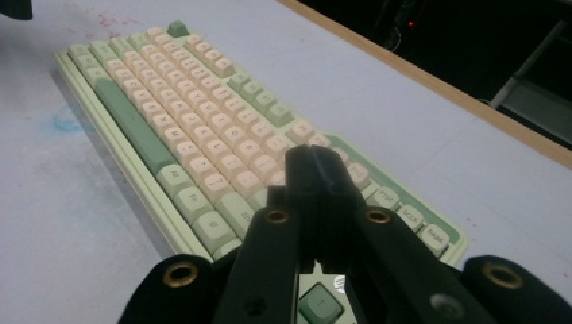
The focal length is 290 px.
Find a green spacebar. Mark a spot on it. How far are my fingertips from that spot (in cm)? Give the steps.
Where the fingertips would meet: at (308, 179), depth ≈ 11.2 cm
Green spacebar: at (154, 153), depth ≈ 20.5 cm
Forward = object depth - fingertip depth = 20.5 - 11.2 = 9.3 cm
Right of the fingertips ≈ -10.0 cm
Down from the fingertips ≈ -1.3 cm
Distance = √(forward² + right² + down²) = √(9.3² + (-10.0)² + (-1.3)²) = 13.7 cm
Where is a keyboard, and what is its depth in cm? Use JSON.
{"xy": [198, 130], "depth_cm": 22.5}
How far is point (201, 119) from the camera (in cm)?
24.3
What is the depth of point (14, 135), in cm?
22.9
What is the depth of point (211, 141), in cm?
22.2
